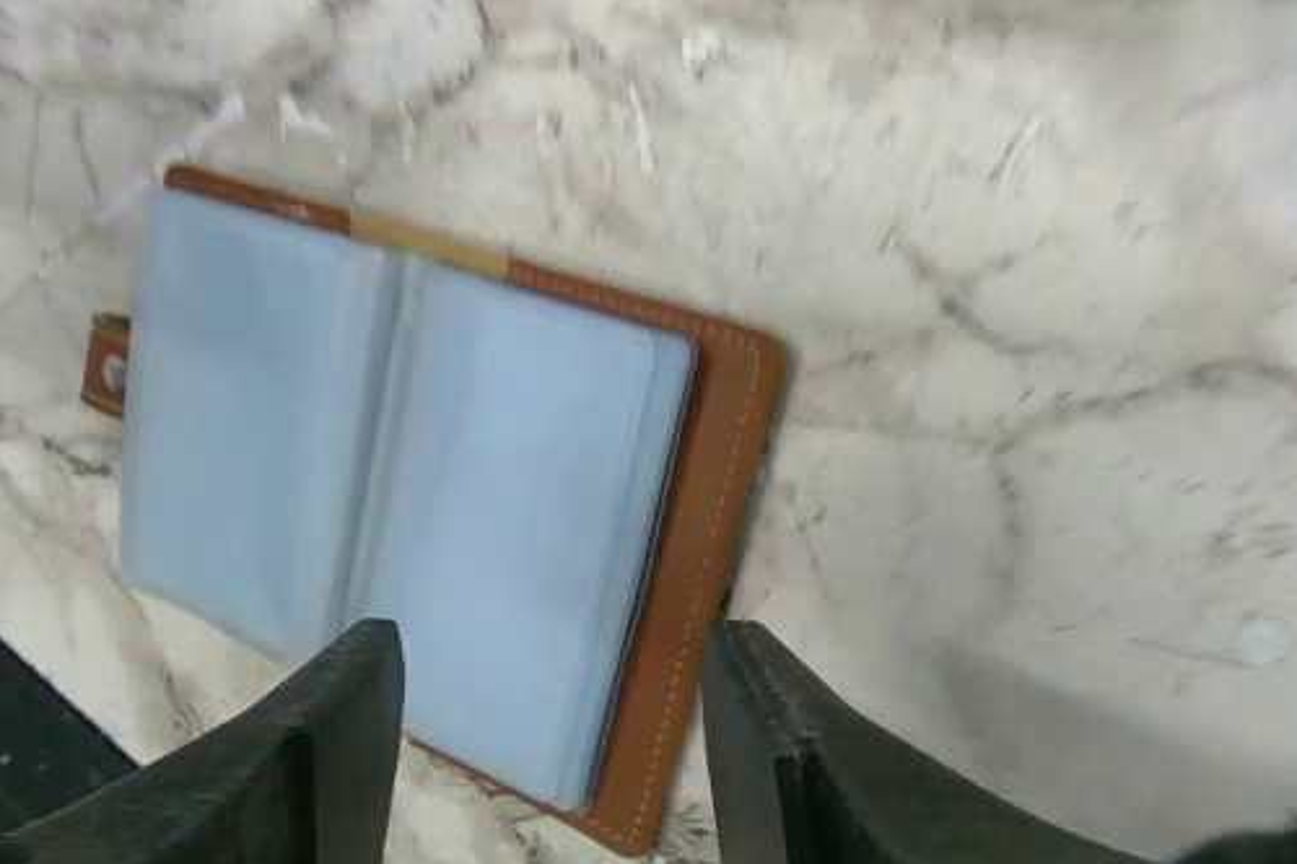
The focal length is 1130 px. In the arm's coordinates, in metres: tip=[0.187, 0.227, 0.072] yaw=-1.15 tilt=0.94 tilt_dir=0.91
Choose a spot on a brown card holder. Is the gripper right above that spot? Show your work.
Brown card holder: pixel (740, 354)
Spot straight below the gripper: (751, 581)
Error right in the image ≈ 0.000 m
Error up in the image ≈ 0.041 m
Image right, in the arm's axes = (cos(yaw), sin(yaw)) = (cos(-1.15), sin(-1.15)) = (0.408, -0.913)
Image up, in the arm's axes = (-sin(yaw), cos(yaw)) = (0.913, 0.408)
Move = error right × image right + error up × image up = 0.000 × (0.408, -0.913) + 0.041 × (0.913, 0.408) = (0.037, 0.017) m
New position = tip + move = (0.187, 0.227) + (0.037, 0.017) = (0.224, 0.244) m
Distance to move = √(0.037² + 0.017²) = 0.041 m
Lined up (within 0.02 m)? 0.041 ≥ 0.02, so no
